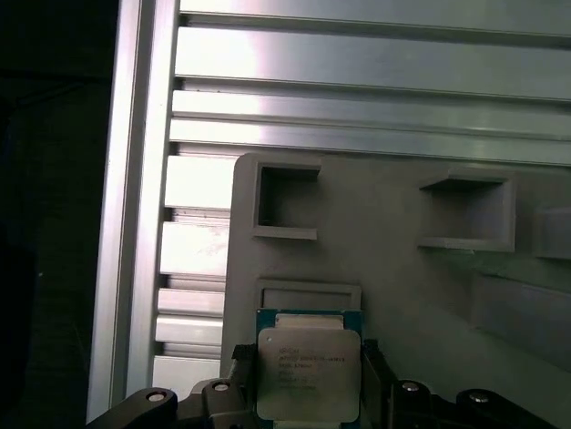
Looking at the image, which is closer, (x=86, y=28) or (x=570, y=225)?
(x=570, y=225)

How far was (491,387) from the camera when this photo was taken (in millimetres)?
204

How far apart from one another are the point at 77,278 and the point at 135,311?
0.99 m

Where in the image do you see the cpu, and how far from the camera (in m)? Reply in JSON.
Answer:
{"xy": [310, 382], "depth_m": 0.146}

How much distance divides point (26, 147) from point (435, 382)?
4.111 ft

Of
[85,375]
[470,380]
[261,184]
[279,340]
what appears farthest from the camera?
[85,375]

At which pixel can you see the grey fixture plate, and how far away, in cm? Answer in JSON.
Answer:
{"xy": [407, 287], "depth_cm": 20.7}

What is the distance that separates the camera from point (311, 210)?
209mm

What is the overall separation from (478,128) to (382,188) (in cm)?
7.2

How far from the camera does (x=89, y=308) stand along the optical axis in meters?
1.04

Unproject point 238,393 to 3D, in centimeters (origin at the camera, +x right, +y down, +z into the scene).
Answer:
(-1.4, 5.3, 10.6)

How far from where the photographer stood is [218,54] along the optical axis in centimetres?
22.1

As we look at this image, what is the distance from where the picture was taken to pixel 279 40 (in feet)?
0.72

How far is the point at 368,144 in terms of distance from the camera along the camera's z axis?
0.22 m

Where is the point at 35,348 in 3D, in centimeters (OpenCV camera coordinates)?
(-72.8, 38.9, 103.7)

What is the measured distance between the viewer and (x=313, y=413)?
5.74 inches

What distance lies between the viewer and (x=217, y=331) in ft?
0.70

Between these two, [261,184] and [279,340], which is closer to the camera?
[279,340]

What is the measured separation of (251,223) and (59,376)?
1.17 meters
